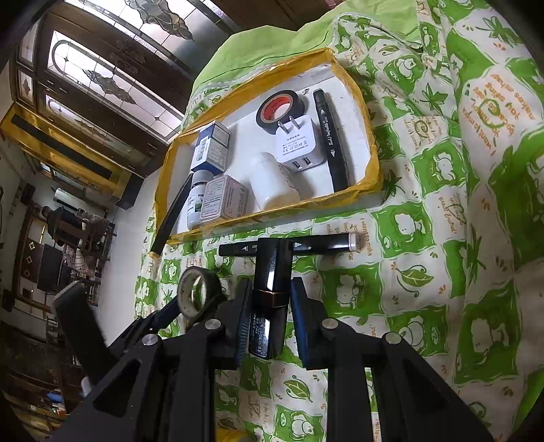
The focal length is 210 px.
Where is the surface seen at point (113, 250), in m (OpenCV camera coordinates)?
(-2.309, 0.322, 2.393)

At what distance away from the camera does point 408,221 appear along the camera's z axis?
0.410 ft

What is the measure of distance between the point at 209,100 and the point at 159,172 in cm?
214.1

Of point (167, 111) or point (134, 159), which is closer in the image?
point (167, 111)

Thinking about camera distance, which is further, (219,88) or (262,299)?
(219,88)

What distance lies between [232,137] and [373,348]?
298 mm

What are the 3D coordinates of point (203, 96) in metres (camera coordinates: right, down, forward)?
(-0.114, -0.222, 0.286)

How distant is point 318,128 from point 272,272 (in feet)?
0.51

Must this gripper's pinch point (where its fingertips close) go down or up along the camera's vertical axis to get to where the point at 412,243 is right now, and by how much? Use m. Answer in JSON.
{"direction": "up", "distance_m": 0.026}

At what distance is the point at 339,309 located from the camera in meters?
0.13

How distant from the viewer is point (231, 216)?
20.2cm

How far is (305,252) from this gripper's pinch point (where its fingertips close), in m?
0.04

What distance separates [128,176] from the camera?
88.52 inches

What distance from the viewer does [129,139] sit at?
161.5 centimetres

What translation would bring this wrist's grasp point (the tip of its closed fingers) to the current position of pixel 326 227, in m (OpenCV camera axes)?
(0.042, -0.038, 0.033)

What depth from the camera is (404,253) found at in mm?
121

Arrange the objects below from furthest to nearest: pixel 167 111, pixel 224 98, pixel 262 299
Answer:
pixel 167 111 > pixel 224 98 > pixel 262 299

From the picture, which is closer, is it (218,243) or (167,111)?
(218,243)

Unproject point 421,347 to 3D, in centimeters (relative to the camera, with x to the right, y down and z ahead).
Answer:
(9.8, 7.8, 9.4)

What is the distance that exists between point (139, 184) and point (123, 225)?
610mm

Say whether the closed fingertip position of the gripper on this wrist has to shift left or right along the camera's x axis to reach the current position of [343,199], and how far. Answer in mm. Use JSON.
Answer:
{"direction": "right", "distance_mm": 46}

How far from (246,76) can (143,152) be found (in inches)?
84.51

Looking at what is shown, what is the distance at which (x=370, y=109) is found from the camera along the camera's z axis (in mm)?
163

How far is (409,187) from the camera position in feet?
0.43

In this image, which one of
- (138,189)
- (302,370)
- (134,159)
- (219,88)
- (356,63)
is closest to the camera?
(302,370)

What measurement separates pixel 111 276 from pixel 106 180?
1273 mm

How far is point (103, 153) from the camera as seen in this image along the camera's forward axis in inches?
74.20
